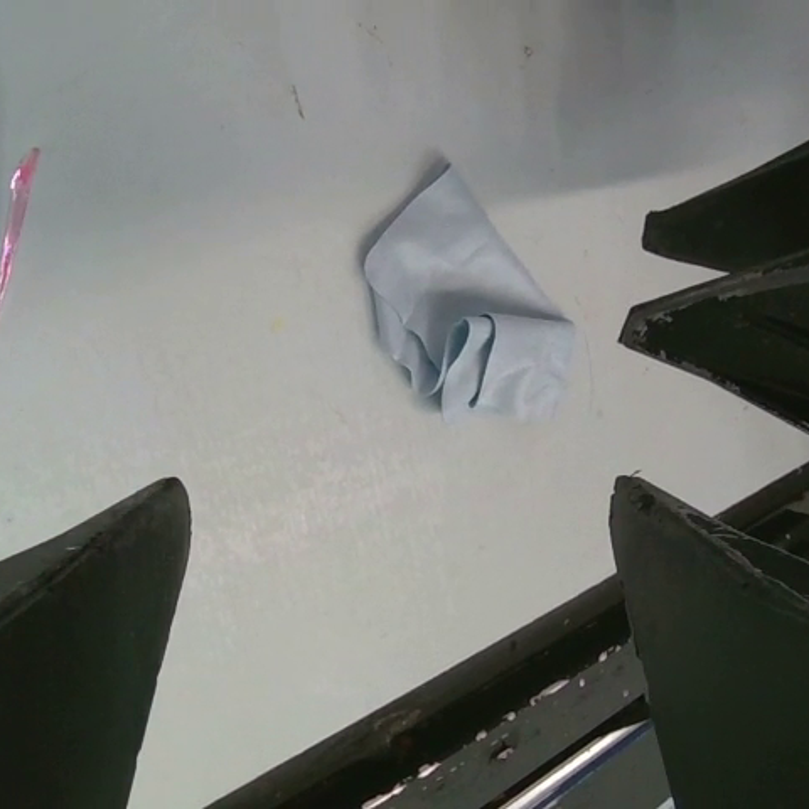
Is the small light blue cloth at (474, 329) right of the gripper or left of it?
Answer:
Right.
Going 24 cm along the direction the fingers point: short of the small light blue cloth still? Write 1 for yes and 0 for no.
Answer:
0
